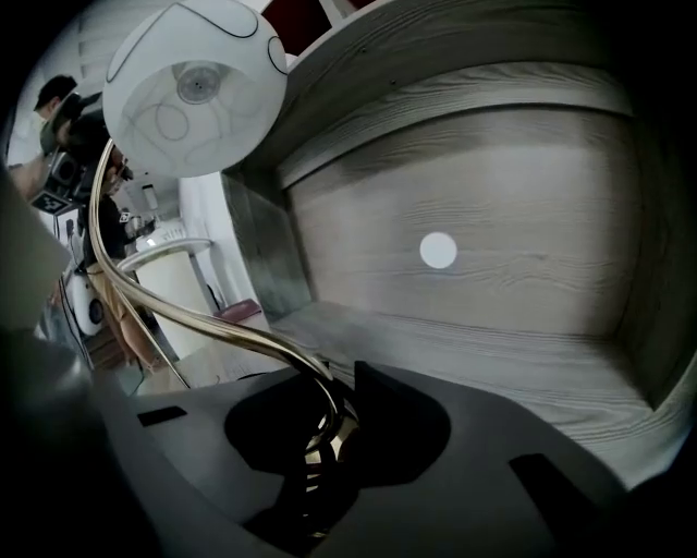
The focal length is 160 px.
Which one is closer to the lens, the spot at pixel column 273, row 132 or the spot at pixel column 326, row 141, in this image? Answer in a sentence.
Out of the spot at pixel column 273, row 132 and the spot at pixel column 326, row 141, closest to the camera is the spot at pixel column 273, row 132.
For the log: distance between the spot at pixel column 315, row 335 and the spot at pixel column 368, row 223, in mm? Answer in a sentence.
distance from the spot at pixel column 315, row 335 to the spot at pixel column 368, row 223 is roughly 211 millimeters
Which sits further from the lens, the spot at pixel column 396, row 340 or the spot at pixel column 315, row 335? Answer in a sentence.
Of the spot at pixel column 315, row 335 and the spot at pixel column 396, row 340, the more distant from the viewpoint is the spot at pixel column 315, row 335.
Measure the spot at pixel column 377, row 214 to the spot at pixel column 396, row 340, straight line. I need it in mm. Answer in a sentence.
The estimated distance from the spot at pixel column 396, row 340 to the spot at pixel column 377, row 214 is 191 millimeters.
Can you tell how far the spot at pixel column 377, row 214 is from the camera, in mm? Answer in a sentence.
The spot at pixel column 377, row 214 has a depth from the camera of 239 millimeters.
